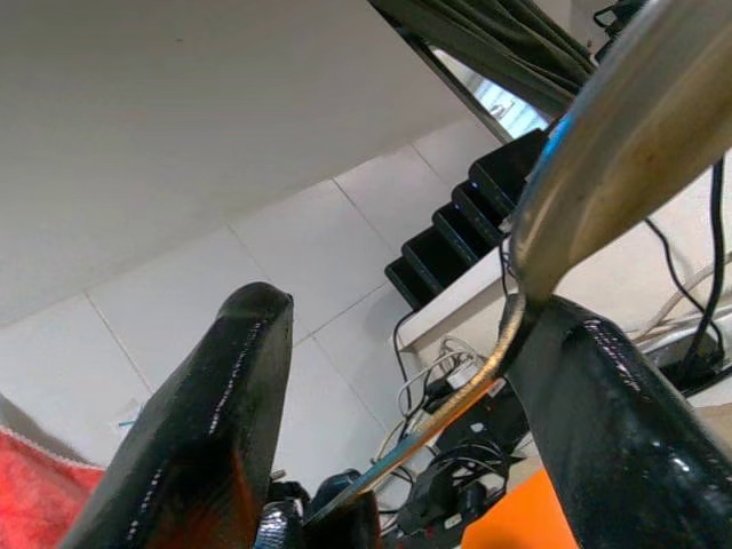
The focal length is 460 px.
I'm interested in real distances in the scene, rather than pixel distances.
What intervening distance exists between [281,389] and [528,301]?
0.160 feet

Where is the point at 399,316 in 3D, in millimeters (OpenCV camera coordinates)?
(84, 110, 1023)

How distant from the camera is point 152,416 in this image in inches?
2.38

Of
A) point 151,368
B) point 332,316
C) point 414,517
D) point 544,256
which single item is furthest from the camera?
point 332,316

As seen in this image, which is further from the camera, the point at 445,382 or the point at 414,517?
the point at 445,382

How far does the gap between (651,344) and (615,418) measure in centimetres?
56.8

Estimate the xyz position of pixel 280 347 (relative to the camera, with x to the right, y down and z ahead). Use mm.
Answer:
(-15, 15, 84)

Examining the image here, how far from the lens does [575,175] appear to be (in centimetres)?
6.4

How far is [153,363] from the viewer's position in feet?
2.705

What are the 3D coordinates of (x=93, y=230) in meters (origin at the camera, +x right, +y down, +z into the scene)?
(-0.517, -0.069, 0.883)

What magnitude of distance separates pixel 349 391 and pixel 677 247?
24.67 inches

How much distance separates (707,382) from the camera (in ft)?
1.515

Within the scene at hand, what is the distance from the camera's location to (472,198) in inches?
30.24

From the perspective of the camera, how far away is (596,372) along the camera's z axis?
0.222 feet

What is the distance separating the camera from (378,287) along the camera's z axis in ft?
3.395

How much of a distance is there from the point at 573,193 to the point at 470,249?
0.750 metres

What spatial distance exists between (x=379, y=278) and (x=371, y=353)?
0.586 feet

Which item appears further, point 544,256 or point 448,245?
point 448,245

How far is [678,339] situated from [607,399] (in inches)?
21.46

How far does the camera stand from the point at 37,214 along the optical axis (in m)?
0.863

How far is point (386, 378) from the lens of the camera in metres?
0.950

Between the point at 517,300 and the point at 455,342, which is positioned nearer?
the point at 517,300

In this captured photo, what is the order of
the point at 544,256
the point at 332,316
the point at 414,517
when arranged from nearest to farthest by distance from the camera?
the point at 544,256 < the point at 414,517 < the point at 332,316
